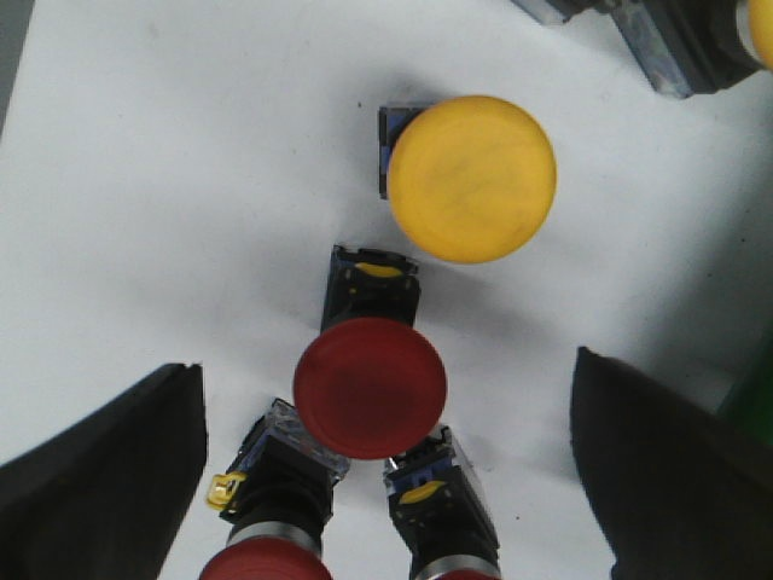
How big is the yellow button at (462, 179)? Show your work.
Real size ≈ 3.7 cm
Opposite edges: (388, 179), (556, 179)
Size in pixels = 556 - 388 = 168 px
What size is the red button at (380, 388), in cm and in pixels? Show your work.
Real size ≈ 3.8 cm
Opposite edges: (294, 388), (446, 388)
Size in pixels = 446 - 294 = 152 px
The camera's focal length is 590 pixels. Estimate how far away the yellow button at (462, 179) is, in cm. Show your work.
Depth = focal length × real size / size in pixels = 590 × 3.7 / 168 = 13.0 cm
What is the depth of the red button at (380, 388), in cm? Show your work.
Depth = focal length × real size / size in pixels = 590 × 3.8 / 152 = 14.8 cm
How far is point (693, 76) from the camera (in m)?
0.172
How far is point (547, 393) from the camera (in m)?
0.233
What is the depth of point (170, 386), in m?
0.098
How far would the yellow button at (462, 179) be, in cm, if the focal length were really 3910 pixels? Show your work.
Depth = focal length × real size / size in pixels = 3910 × 3.7 / 168 = 86.1 cm
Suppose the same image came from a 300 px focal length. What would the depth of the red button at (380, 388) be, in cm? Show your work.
Depth = focal length × real size / size in pixels = 300 × 3.8 / 152 = 7.5 cm
